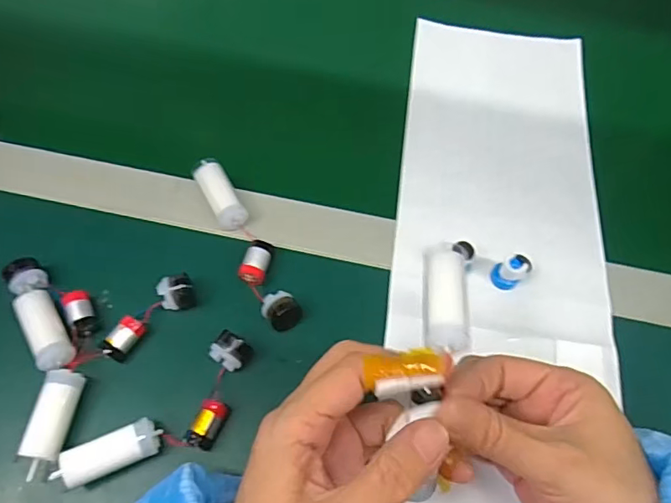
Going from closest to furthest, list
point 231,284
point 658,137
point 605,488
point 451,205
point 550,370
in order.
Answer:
1. point 605,488
2. point 550,370
3. point 231,284
4. point 451,205
5. point 658,137

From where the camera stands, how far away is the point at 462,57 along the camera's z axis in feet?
1.536

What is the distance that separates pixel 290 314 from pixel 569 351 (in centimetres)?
18.2

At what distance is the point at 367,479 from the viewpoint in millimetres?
202

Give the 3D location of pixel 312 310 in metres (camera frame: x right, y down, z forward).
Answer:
(-0.016, 0.040, 0.352)

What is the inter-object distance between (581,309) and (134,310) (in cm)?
30.0

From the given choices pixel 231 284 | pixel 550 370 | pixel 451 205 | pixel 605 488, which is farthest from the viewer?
pixel 451 205

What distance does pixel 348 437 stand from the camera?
0.842 feet

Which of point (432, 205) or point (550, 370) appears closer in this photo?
point (550, 370)

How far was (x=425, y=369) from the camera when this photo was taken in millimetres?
236

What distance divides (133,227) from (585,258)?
1.085 ft

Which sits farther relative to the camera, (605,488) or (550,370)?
(550,370)

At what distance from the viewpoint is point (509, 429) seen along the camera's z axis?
232mm

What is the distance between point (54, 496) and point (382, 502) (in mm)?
198

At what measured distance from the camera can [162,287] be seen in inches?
13.02

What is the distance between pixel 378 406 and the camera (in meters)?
0.264

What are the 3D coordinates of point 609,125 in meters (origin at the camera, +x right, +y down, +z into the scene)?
(0.411, -0.188, 0.789)

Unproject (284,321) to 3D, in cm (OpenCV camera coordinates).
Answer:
(-3.2, 4.5, 33.4)

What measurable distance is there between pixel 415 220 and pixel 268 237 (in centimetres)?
10.9

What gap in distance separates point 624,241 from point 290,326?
674 millimetres

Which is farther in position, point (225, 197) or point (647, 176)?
point (647, 176)

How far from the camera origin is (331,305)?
35.5cm

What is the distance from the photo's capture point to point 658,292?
394mm
